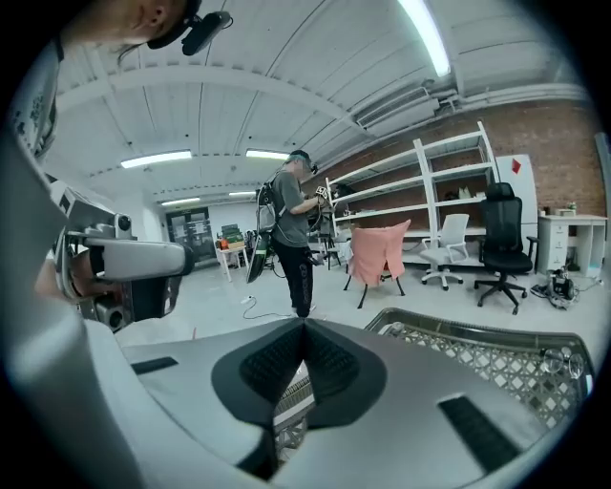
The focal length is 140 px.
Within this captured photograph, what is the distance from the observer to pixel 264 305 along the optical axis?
1.817 metres

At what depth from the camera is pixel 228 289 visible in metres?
2.481

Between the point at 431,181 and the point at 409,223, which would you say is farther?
the point at 431,181

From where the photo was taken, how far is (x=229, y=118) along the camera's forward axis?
61.87 inches

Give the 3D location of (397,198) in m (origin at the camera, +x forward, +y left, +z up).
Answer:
(2.409, -1.727, 0.835)

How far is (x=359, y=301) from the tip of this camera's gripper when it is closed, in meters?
1.651

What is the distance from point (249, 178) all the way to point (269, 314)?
3874mm

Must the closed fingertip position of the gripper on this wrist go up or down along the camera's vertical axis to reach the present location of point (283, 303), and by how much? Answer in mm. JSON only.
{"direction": "down", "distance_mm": 771}

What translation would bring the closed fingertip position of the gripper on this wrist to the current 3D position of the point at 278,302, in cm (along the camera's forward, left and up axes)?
(174.4, 38.8, -77.4)

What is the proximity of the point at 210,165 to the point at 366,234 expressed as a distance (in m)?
3.467

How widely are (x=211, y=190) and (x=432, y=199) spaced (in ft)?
17.216

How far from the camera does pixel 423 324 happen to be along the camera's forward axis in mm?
302

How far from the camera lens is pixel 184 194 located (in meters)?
3.325

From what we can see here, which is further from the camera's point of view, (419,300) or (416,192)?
(416,192)

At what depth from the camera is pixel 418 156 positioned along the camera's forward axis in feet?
5.098

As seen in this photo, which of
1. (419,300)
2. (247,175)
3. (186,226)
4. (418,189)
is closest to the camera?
(419,300)

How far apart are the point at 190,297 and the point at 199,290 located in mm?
334

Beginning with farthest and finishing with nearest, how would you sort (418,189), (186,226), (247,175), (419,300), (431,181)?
(186,226), (247,175), (418,189), (431,181), (419,300)

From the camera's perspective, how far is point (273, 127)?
2.046 meters

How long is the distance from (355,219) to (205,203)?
4.996 metres

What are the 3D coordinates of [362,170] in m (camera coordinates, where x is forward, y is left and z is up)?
(2.337, -0.995, 1.290)

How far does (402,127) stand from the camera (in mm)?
1896

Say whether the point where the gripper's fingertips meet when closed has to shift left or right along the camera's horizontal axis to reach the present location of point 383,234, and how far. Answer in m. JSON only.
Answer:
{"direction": "right", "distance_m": 0.675}

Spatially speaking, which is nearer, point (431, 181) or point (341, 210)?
point (431, 181)

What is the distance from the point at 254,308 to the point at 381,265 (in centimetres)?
164.5

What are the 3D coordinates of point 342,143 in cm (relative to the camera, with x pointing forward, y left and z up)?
(291.0, -81.7, 228.9)

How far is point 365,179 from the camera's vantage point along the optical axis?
2861mm
